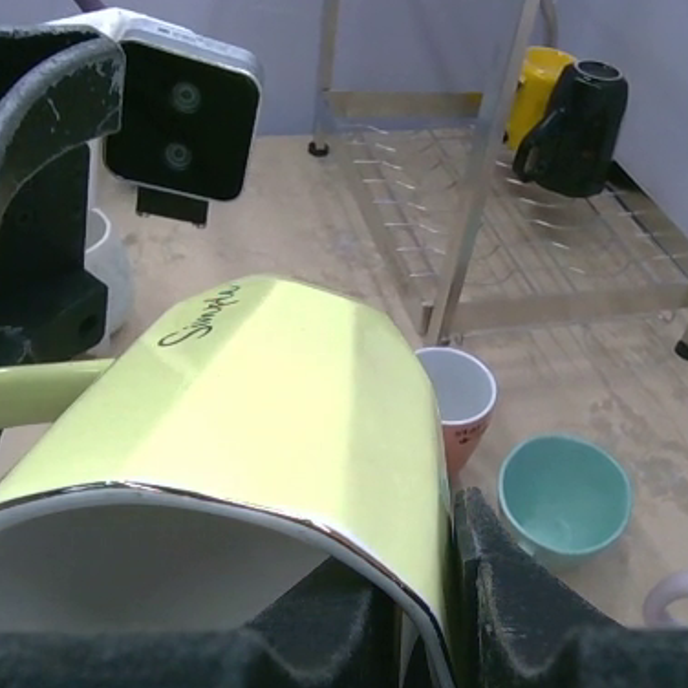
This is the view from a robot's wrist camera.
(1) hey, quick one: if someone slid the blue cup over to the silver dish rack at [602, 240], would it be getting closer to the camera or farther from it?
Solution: Farther.
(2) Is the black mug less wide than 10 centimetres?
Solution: Yes.
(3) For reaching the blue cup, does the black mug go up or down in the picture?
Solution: Down.
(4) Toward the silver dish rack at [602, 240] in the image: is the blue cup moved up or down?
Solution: Up.
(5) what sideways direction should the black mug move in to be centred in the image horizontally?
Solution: Left.
